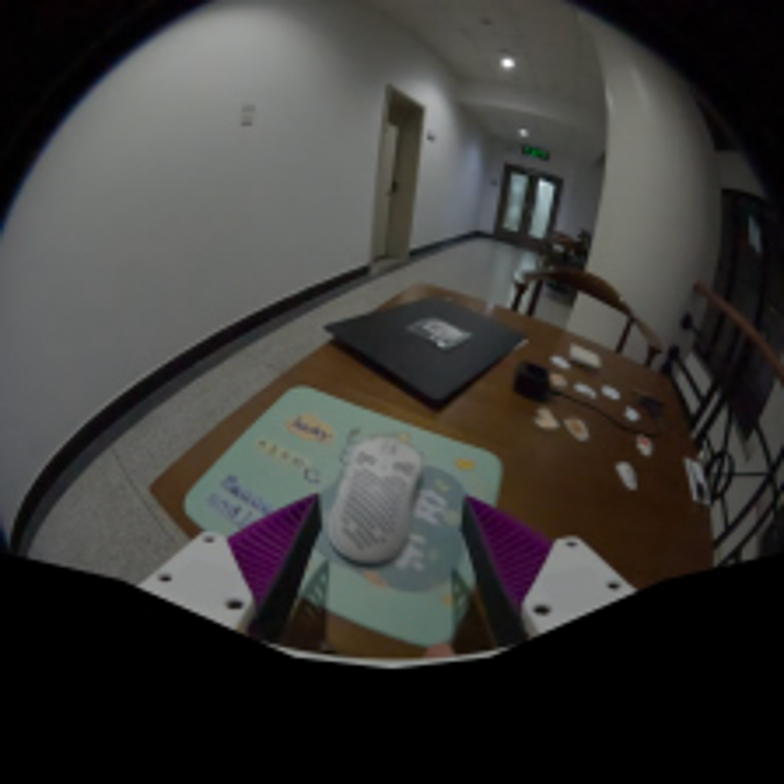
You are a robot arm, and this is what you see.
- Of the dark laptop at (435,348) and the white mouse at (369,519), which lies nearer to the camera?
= white mouse
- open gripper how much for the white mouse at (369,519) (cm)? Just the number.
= 5.6
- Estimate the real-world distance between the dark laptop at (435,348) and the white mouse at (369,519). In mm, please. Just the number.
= 304
